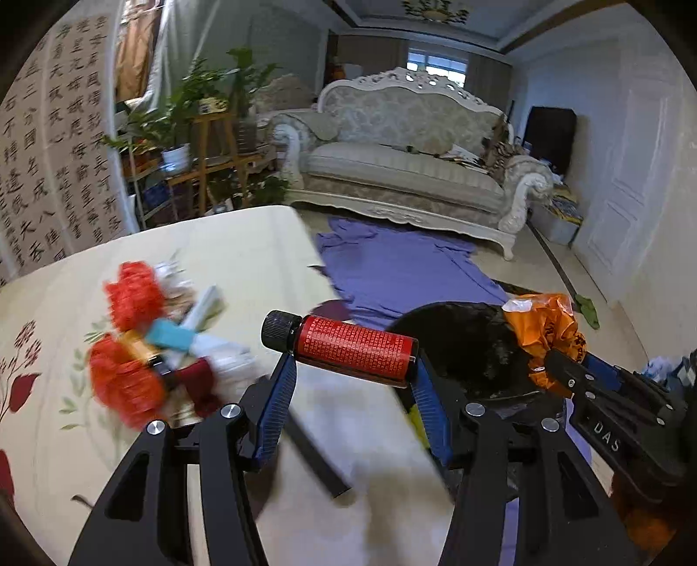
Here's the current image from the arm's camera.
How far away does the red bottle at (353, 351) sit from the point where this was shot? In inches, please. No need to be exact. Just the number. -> 4
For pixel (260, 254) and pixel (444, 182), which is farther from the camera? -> pixel (444, 182)
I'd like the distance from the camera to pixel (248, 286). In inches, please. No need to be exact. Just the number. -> 10
